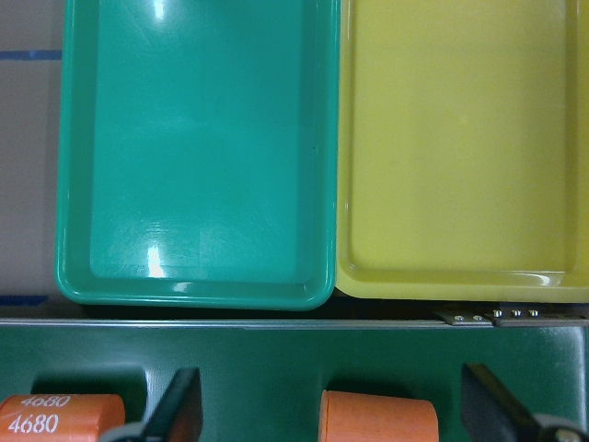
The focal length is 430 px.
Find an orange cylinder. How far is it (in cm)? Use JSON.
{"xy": [352, 418], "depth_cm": 30.6}
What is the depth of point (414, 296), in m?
0.373
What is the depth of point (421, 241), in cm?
40.0
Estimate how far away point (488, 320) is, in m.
0.337
